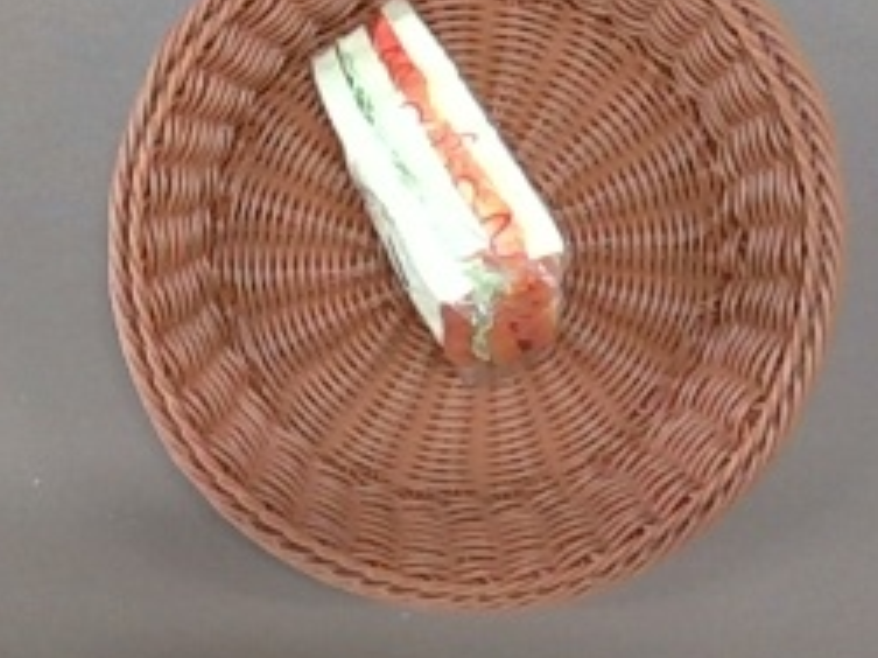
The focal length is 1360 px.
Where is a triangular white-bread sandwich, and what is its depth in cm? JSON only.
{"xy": [442, 187], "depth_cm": 48.5}
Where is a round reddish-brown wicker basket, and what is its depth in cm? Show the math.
Position in the image: (320, 467)
Endpoints: (110, 238), (841, 238)
Span in the image = 841 - 110 = 731 px
True span: about 29.0 cm
Depth = focal length * true span / span in the image = 1360 * 29.0 / 731 = 54.0 cm
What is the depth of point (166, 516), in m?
0.621
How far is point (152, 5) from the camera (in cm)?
57.1
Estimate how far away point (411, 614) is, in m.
0.631
